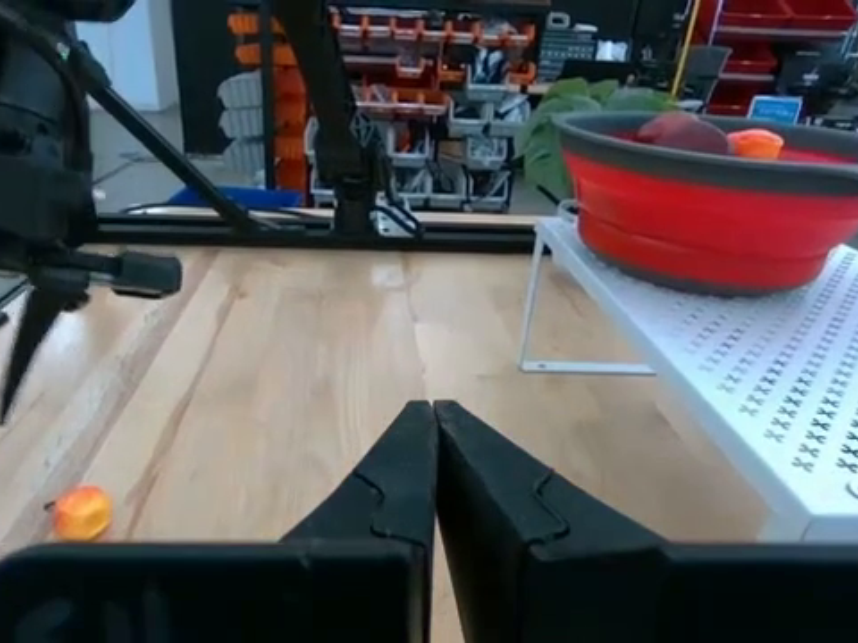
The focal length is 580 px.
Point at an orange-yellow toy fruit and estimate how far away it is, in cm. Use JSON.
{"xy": [81, 508], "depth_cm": 32.2}
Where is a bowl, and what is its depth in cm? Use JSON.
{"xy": [714, 224], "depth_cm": 29.2}
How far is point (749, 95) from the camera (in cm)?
459.6
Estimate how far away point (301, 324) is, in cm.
57.9
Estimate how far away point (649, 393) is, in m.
0.488
